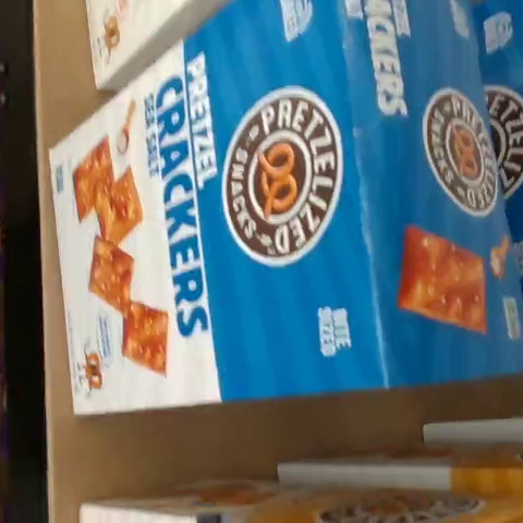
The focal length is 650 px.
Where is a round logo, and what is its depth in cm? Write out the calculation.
Position in the image: (282, 171)
Opposite edges: (268, 265), (297, 87)
Apparent size = sqrt((297 - 268)**2 + (265 - 87)**2) = 180 px
True size ~ 5.7 cm
Distance from the camera = focal length * true size / apparent size = 650 * 5.7 / 180 = 20.6 cm
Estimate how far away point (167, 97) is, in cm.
26.5
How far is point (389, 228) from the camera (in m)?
0.185
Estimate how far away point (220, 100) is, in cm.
23.8
